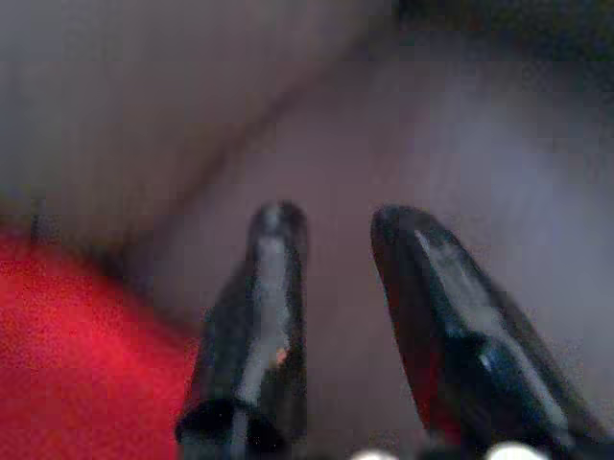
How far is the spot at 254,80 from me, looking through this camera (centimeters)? I'd say 33.1 centimetres.
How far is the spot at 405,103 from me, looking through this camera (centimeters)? I'd say 36.3 centimetres.
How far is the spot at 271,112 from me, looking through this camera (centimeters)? I'd say 35.5 centimetres.
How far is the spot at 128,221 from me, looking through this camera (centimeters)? I'd say 30.2 centimetres.
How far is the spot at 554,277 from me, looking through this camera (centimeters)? I'd say 29.2 centimetres.
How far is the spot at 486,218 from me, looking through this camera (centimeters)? I'd say 31.0 centimetres.
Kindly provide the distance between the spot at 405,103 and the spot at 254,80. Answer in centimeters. Straight line: 14.1 centimetres.
